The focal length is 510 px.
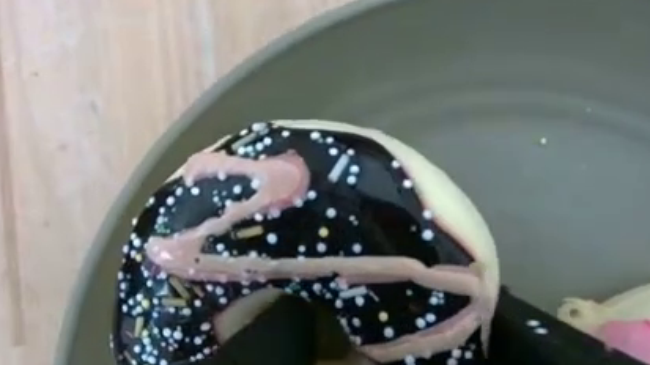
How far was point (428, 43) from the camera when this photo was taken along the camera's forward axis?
0.120 meters

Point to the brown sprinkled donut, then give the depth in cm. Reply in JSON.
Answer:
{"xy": [310, 271], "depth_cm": 8.7}

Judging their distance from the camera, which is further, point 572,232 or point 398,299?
point 572,232

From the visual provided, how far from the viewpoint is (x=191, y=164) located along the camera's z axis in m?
0.095

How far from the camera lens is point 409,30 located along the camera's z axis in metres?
0.121

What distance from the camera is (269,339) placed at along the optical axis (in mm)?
77

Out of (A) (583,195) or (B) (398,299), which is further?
(A) (583,195)

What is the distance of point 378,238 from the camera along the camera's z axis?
0.280ft

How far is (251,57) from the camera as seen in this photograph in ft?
0.423

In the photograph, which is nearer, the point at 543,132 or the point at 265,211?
the point at 265,211

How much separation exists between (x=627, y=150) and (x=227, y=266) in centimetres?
9.1

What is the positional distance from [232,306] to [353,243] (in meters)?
0.025

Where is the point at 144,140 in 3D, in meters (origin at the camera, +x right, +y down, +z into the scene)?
(-0.047, -0.011, 0.135)

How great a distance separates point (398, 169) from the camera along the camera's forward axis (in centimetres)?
8.7

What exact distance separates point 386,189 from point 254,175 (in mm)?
23

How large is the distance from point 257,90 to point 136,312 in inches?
2.33

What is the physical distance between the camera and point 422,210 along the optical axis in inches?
3.35

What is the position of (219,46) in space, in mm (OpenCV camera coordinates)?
(-27, -34, 134)
